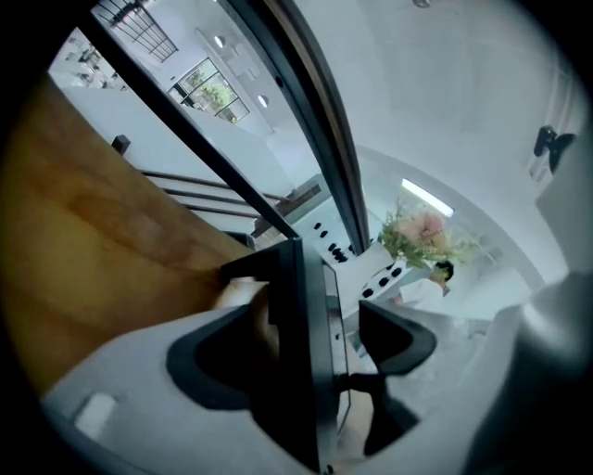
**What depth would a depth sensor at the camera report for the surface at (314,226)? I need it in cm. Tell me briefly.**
About 403 cm.

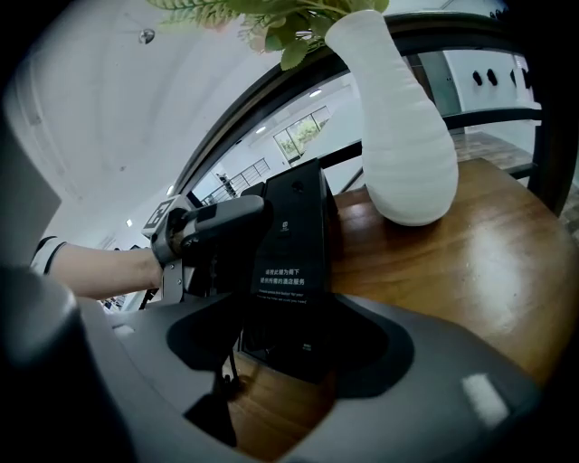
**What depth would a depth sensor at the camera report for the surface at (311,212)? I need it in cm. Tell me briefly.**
About 11 cm.

